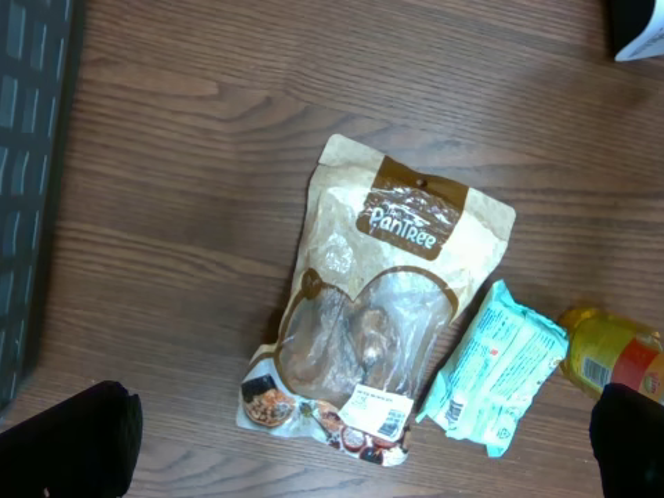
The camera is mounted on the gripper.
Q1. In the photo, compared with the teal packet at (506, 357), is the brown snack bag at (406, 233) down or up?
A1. up

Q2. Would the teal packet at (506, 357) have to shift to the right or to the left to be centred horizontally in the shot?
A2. left

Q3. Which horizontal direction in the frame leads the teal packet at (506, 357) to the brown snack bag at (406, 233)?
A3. left

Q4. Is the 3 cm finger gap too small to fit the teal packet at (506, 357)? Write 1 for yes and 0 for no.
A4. 1

